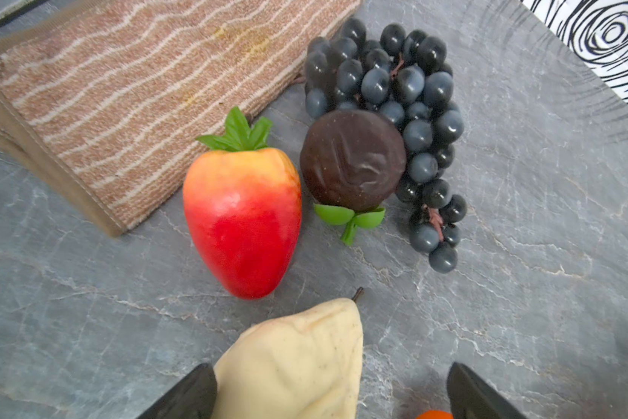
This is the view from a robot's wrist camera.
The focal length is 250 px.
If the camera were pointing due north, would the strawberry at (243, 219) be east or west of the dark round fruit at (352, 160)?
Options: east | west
west
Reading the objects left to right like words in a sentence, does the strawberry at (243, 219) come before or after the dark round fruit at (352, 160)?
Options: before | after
before
